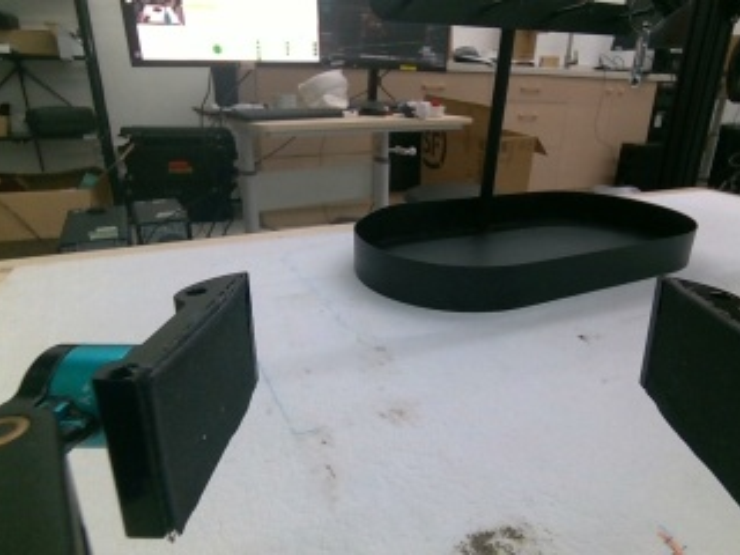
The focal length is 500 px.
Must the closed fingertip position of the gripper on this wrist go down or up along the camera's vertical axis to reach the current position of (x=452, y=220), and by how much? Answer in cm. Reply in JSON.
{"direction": "up", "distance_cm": 6.0}

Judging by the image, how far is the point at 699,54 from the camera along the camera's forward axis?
1.209 meters

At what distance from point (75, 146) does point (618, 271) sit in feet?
10.169

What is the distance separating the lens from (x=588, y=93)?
2504 mm

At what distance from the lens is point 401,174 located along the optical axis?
2.334 m

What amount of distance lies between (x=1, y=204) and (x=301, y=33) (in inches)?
59.89

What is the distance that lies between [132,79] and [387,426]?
9.966 ft

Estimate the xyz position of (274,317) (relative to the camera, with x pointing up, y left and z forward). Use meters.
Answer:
(-0.025, 0.058, 0.313)

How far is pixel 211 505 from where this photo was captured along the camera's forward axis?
0.172m

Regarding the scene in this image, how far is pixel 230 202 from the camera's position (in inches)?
90.87

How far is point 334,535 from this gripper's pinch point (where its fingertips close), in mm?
92

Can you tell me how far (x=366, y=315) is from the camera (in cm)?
31.6

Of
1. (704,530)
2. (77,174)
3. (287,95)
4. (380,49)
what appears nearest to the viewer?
(704,530)

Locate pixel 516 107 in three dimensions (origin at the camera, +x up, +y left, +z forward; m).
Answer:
(0.829, -0.717, 2.402)

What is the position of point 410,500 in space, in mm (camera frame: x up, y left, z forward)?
(-78, -14, 173)

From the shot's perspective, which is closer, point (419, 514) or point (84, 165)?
point (419, 514)

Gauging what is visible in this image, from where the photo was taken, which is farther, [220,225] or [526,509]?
[220,225]

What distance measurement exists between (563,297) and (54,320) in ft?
1.047

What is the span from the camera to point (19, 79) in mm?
2670

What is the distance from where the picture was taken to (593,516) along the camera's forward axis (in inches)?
6.50

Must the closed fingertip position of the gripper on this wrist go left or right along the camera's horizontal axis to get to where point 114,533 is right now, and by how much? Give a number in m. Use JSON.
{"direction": "left", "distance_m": 0.095}

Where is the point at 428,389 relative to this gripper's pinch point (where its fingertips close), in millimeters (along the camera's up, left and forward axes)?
(-46, -12, 126)

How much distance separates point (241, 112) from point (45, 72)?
1736 millimetres

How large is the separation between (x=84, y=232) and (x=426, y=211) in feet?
3.532

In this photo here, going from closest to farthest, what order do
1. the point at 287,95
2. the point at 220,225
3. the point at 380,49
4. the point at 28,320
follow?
the point at 28,320, the point at 380,49, the point at 287,95, the point at 220,225

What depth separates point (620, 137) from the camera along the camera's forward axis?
2.657 m

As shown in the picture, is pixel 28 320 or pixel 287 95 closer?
pixel 28 320
